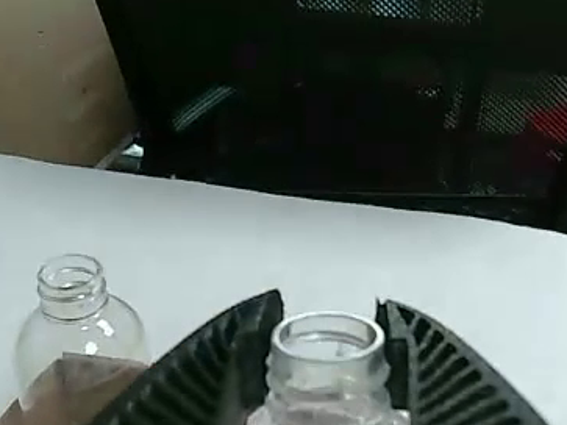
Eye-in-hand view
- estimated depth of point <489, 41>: 53.2 cm
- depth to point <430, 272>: 42.2 cm
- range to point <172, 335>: 35.1 cm
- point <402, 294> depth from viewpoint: 40.2 cm
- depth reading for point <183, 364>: 11.5 cm
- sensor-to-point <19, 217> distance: 43.8 cm
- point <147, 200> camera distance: 46.2 cm
